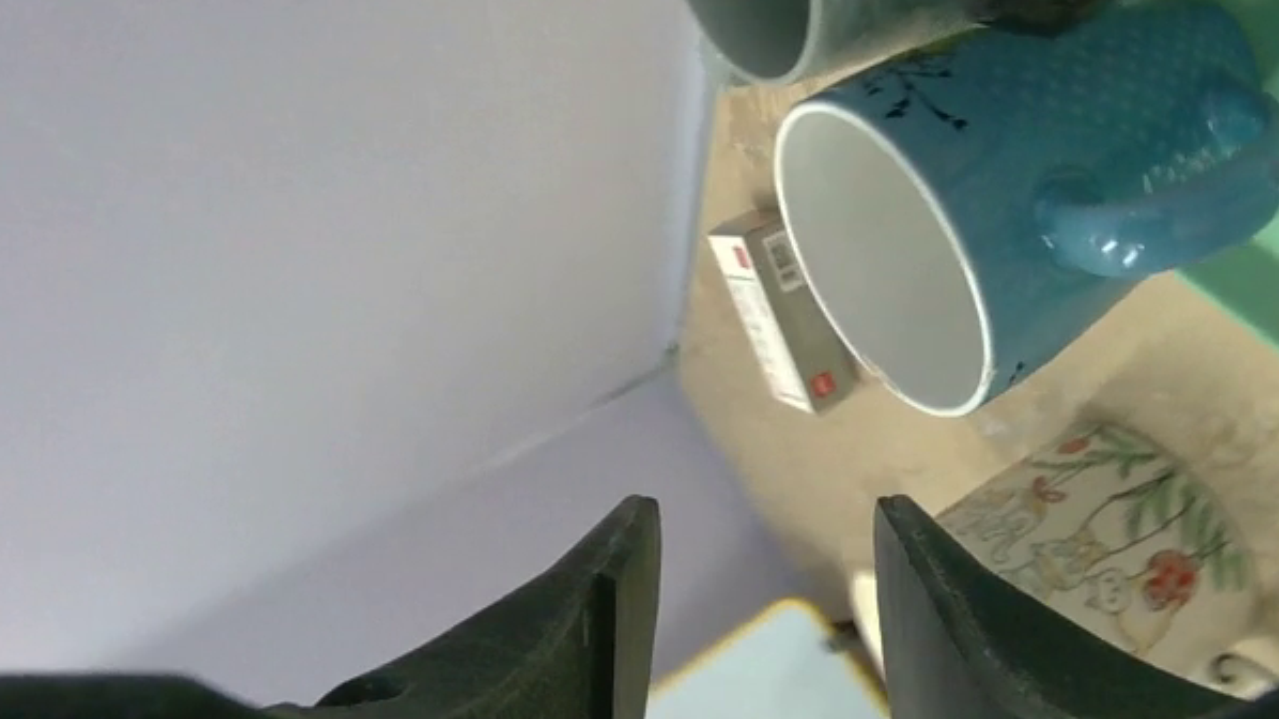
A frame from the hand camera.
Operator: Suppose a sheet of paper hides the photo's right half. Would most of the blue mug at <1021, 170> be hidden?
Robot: yes
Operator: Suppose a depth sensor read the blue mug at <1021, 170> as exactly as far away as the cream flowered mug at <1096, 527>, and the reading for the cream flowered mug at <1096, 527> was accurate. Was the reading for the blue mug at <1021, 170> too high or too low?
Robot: too high
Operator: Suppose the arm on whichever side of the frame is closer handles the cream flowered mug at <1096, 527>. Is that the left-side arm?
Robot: no
